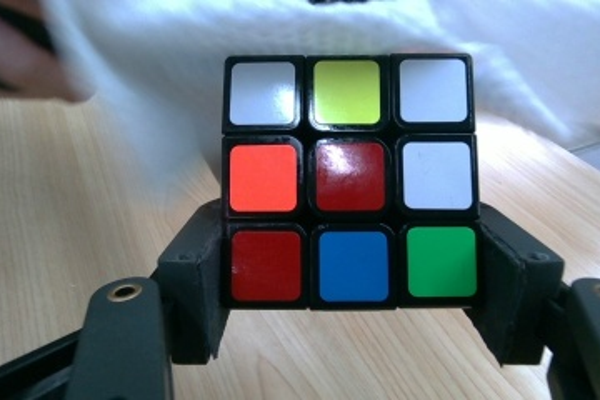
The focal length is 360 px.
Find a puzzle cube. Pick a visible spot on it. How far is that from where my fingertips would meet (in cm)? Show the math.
Where the fingertips would meet: at (340, 221), depth ≈ 11.2 cm
Puzzle cube: at (347, 179), depth ≈ 8.1 cm
Ahead = object depth - fingertip depth = 8.1 - 11.2 = -3.1 cm
Right of the fingertips ≈ -0.1 cm
Down from the fingertips ≈ -1.1 cm
Distance = sqrt(ahead^2 + right^2 + down^2) = sqrt((-3.1)^2 + (-0.1)^2 + (-1.1)^2) = 3.3 cm
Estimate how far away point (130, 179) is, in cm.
23.3
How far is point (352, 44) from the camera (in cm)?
7.9
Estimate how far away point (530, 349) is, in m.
0.072
